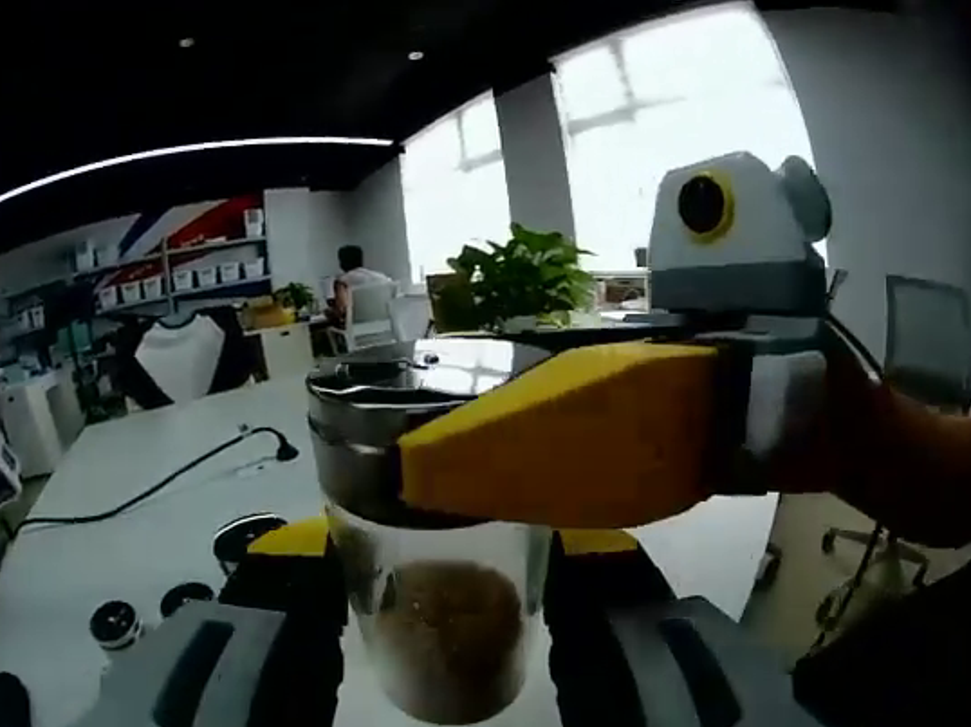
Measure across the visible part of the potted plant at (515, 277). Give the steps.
Actual size ~ 39.2 cm
Opposite edges: (453, 277), (592, 277)
Size in the image = 592 - 453 = 139 px
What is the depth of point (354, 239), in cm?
547.6
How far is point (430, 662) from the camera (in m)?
0.075
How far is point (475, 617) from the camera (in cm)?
7.2
